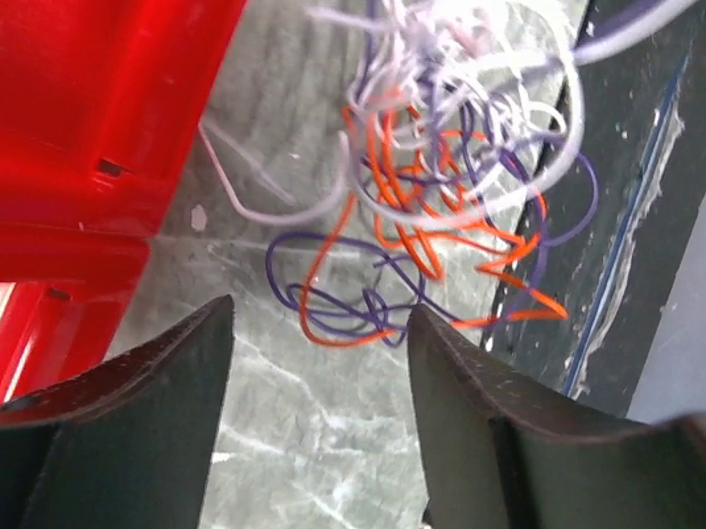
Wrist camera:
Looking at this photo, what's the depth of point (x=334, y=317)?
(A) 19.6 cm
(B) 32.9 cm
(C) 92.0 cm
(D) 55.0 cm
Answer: A
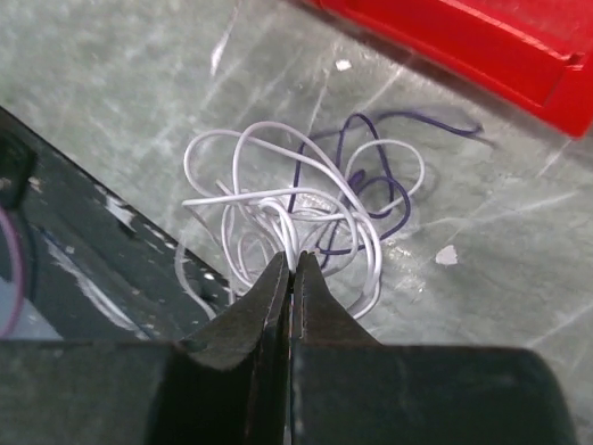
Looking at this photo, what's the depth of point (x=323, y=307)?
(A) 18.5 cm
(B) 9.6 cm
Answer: B
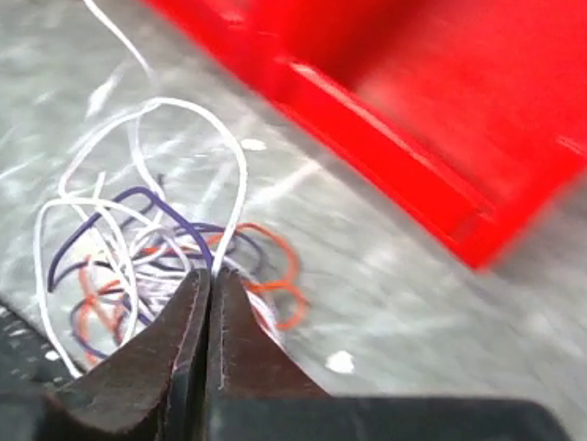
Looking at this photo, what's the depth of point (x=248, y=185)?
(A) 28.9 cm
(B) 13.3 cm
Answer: A
